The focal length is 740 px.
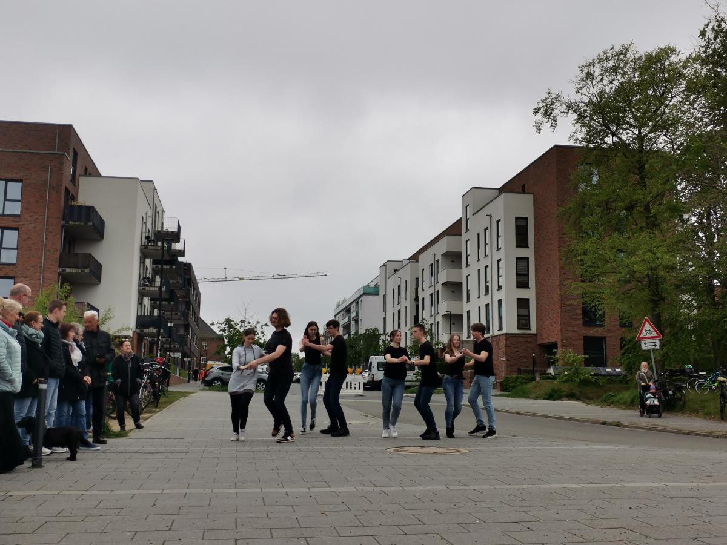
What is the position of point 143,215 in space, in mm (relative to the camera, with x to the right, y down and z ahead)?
(-16113, -4156, 54031)

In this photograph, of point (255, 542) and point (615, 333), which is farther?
point (615, 333)

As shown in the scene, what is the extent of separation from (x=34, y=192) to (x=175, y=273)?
81.3ft

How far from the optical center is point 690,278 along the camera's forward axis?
21078 millimetres

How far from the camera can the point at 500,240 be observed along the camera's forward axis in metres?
54.4

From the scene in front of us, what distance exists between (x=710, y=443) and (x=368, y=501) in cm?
950

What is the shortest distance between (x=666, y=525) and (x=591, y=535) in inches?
27.4

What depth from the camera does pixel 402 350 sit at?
11.5 metres

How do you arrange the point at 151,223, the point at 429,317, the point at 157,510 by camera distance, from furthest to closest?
the point at 429,317, the point at 151,223, the point at 157,510

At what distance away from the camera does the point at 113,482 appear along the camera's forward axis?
6922 mm

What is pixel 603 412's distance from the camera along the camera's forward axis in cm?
2219

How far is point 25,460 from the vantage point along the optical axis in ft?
25.6

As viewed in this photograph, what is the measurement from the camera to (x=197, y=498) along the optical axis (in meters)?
6.08

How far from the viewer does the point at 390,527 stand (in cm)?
500

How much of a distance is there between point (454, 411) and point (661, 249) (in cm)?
1328

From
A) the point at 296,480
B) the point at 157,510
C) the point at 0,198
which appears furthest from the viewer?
the point at 0,198

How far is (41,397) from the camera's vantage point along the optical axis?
795 cm

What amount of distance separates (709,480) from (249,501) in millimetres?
4680

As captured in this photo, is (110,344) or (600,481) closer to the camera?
(600,481)

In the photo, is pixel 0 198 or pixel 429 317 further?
pixel 429 317

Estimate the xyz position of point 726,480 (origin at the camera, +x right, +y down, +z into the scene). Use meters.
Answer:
(3.68, 2.11, 7.47)

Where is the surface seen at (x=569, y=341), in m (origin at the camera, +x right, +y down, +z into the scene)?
(13.42, 4.49, 48.06)

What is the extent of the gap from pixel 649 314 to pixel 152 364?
15.9 meters
